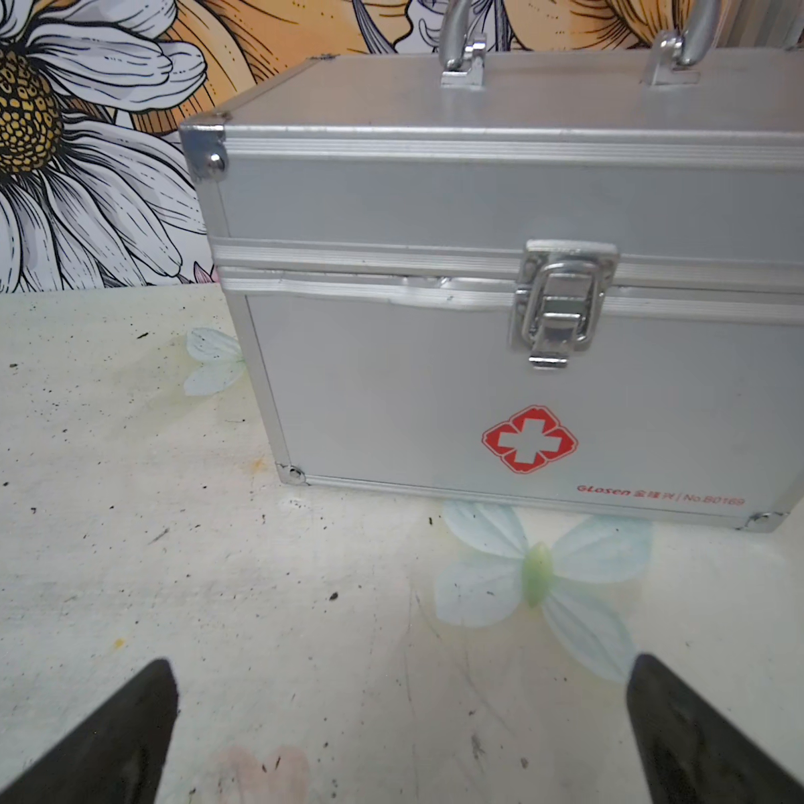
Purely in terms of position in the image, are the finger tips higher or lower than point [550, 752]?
higher
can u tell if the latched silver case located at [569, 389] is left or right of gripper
right
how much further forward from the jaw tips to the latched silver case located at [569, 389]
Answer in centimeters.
9.7
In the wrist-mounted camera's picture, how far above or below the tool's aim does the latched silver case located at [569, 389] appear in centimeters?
up by 2.0
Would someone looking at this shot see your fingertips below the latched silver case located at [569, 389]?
yes
